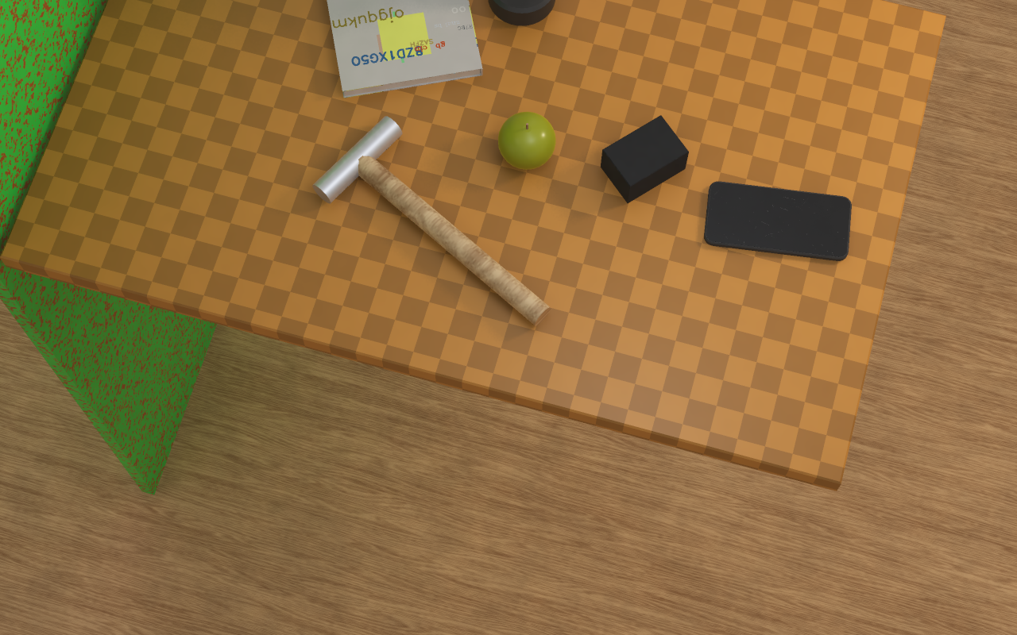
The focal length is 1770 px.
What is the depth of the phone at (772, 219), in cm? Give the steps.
True size ≈ 15.1 cm
Endpoints: (706, 212), (849, 229)
Apparent size = √((849 − 706)² + (229 − 212)²) = 144 px
Depth = focal length × true size ÷ apparent size = 1770 × 15.1 ÷ 144 = 185.6 cm
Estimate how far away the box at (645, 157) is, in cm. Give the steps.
True size ≈ 8.4 cm
Endpoints: (610, 179), (679, 138)
Apparent size = √((679 − 610)² + (179 − 138)²) = 80 px
Depth = focal length × true size ÷ apparent size = 1770 × 8.4 ÷ 80 = 185.8 cm
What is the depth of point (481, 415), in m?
2.77
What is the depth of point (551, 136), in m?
1.86
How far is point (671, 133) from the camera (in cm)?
185.9
